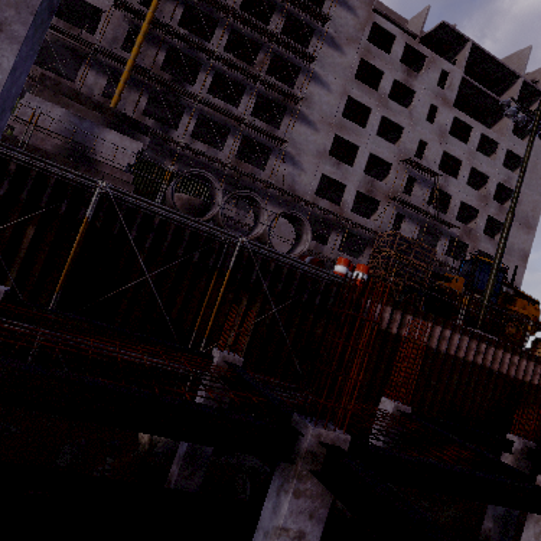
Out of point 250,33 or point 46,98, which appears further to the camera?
point 250,33

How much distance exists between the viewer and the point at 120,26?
3628cm

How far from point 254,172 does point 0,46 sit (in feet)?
119

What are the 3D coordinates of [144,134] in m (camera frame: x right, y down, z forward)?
(-4.84, -5.33, 18.33)

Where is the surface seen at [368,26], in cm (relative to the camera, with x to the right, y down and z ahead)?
(956, -2347, 4350)

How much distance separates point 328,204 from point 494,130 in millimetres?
24554

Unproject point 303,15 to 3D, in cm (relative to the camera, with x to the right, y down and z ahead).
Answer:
(314, -2311, 4126)

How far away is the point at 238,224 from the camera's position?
39.6 meters

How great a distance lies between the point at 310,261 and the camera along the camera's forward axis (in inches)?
684

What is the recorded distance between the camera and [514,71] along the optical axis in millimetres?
49961

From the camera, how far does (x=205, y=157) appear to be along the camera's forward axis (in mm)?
38153

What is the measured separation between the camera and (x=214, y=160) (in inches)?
1504

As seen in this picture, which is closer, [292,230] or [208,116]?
[208,116]

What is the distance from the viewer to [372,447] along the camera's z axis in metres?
6.50

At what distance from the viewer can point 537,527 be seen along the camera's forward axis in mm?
7708

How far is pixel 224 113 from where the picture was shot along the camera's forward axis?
3825 cm

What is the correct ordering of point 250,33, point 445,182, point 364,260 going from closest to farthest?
point 250,33
point 364,260
point 445,182

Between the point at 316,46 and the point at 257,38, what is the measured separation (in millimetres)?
5547

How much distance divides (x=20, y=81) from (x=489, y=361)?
62.9ft

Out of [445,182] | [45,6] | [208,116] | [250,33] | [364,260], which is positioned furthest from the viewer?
[445,182]

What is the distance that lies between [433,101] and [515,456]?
40893mm

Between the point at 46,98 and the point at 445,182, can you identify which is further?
the point at 445,182

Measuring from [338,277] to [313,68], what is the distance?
30227 millimetres
